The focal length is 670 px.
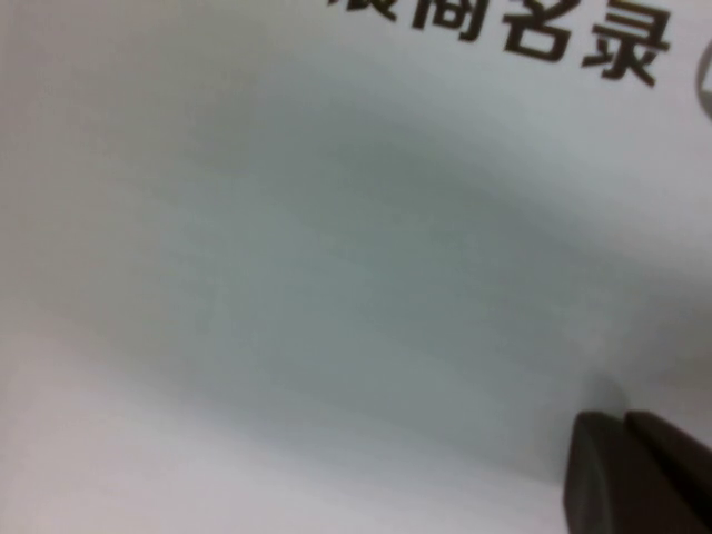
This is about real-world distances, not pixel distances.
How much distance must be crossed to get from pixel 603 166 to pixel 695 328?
0.100 ft

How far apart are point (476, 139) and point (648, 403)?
0.172 ft

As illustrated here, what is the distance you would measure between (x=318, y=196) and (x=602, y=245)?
0.157 feet

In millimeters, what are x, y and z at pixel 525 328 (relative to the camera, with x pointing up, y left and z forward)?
(-7, -30, 113)

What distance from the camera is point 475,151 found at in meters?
0.111

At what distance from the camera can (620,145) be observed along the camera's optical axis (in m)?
0.107

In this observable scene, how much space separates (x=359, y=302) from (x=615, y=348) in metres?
0.044

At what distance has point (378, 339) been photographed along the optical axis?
4.61 inches

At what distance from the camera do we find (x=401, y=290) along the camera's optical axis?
0.378 ft

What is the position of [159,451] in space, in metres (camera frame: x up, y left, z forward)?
(-0.032, 0.037, 0.130)

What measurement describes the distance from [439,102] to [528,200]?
2.2cm

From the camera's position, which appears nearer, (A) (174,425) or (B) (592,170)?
(B) (592,170)

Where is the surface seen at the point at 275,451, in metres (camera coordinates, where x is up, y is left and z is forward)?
(-0.031, 0.014, 0.126)

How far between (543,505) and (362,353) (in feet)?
0.136

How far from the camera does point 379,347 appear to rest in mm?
117

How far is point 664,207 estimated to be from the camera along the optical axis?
0.350 ft

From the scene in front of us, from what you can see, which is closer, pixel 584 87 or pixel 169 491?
pixel 584 87

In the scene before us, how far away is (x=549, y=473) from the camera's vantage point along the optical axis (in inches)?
4.61

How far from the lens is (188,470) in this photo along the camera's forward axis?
0.130 meters

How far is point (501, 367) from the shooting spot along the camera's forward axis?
115 mm
